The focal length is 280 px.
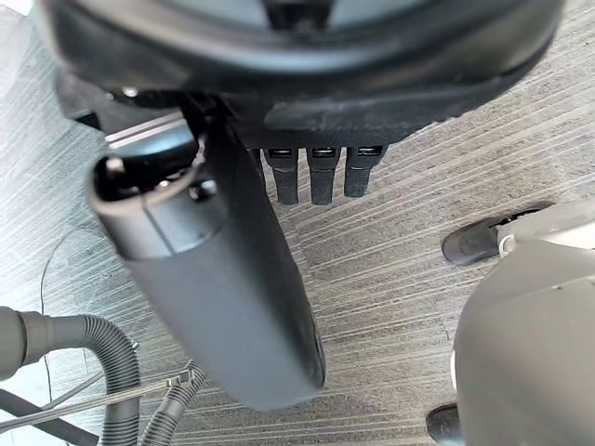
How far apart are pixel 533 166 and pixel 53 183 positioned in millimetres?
1523

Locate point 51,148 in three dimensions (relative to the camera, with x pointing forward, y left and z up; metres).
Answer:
(1.121, 1.003, 0.312)

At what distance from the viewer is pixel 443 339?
21.53 inches

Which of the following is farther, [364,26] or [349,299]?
[349,299]

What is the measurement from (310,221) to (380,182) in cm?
18.3

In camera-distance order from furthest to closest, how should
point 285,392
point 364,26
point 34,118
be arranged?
1. point 34,118
2. point 285,392
3. point 364,26

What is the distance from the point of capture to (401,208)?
0.581 m

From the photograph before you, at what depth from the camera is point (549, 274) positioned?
12.3cm

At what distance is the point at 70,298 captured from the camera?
3.410 feet

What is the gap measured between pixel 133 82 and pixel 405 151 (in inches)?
23.65

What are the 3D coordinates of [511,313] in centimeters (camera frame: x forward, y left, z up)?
(11.4, -8.6, -3.6)

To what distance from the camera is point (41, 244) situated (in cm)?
113.2

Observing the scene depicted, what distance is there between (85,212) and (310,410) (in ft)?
3.271

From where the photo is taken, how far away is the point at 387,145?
11.6cm

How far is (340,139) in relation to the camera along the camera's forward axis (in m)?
0.108

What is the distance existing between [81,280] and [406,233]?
1.118 meters

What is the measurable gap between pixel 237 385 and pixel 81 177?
4.159ft

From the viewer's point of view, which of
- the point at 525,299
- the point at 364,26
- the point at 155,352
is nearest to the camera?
the point at 364,26

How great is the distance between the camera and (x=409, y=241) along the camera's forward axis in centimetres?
57.4

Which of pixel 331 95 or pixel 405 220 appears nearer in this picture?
pixel 331 95

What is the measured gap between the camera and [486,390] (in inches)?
4.05

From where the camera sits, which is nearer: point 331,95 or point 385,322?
point 331,95

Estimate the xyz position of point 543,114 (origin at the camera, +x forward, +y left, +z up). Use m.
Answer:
(0.488, -0.425, 0.196)
